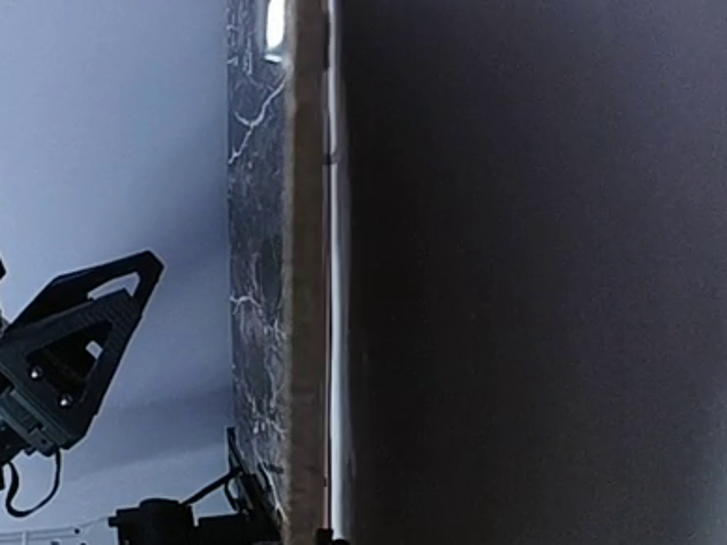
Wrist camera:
- How far does the camera sit from the spot at pixel (165, 291), in meters?
- Roughly 0.772 metres.
- Distance of the spot at pixel (210, 229) from the lens, in meters?
- Maybe 0.777 metres.
- For the spot at pixel (233, 349) and the spot at pixel (602, 388), whose distance to the camera is larger?
- The more distant is the spot at pixel (233, 349).
- Give the depth of the spot at pixel (540, 544) relative to the camera. Measure in meters.
- Looks like 0.203 metres.
- What's the distance to the spot at pixel (349, 160) from the camera position, in meters?
- Roughly 0.361 metres.
- Estimate the true distance between the spot at pixel (210, 229) and the spot at pixel (229, 379). Measure in meters.
- They're about 0.197 metres apart.
- Please report the distance between the lens and the spot at pixel (229, 379). Measure in meters.
- The camera is 0.814 metres from the spot at pixel (229, 379).
- If I drew a straight line from the spot at pixel (540, 544) to the spot at pixel (233, 349), how long would it be, in meters?
- About 0.592 metres apart.
